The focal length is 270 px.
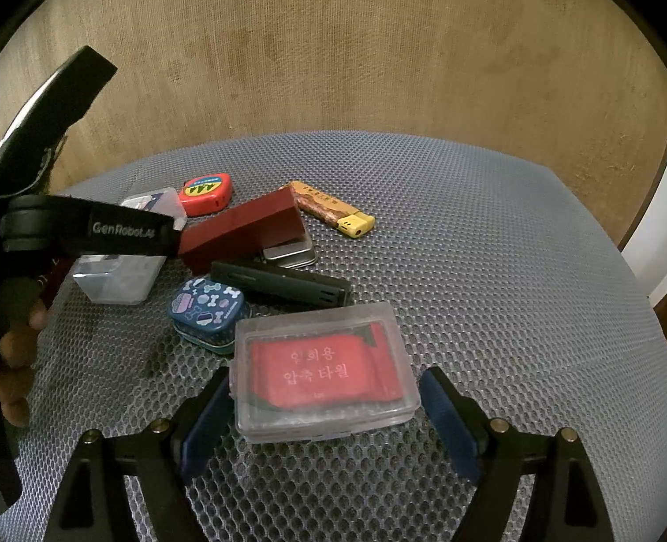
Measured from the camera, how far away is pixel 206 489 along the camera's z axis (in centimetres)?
8.5

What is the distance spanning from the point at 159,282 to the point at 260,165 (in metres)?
0.161

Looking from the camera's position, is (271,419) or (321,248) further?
(321,248)

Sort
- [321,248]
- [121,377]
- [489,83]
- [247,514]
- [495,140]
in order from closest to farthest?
1. [247,514]
2. [121,377]
3. [321,248]
4. [489,83]
5. [495,140]

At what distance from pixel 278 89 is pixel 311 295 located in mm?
283

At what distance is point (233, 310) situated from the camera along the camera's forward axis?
4.74 inches

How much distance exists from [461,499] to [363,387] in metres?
0.083

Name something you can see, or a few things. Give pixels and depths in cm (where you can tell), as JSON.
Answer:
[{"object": "red tape measure", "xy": [205, 193], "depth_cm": 19.8}, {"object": "yellow-brown lighter", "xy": [333, 208], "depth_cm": 19.7}, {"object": "silver tin", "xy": [288, 254], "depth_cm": 16.3}, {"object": "grey mesh seat", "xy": [487, 254]}, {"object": "black bar", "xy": [284, 283], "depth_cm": 13.5}, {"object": "blue patterned tin", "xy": [207, 309], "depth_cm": 12.0}]

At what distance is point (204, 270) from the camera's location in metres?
0.158

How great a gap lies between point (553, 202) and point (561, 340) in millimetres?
227

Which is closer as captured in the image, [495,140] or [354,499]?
[354,499]

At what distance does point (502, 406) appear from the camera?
11.3 centimetres

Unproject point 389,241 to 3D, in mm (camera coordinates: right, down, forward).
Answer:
(40, -21, 190)

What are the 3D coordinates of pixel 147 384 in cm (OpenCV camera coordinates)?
(-10.5, 6.2, 11.6)

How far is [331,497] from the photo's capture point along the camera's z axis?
8.8 cm

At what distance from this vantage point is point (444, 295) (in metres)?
0.162

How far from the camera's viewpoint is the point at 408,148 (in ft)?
0.974

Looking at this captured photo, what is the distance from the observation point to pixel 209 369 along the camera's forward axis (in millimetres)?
125
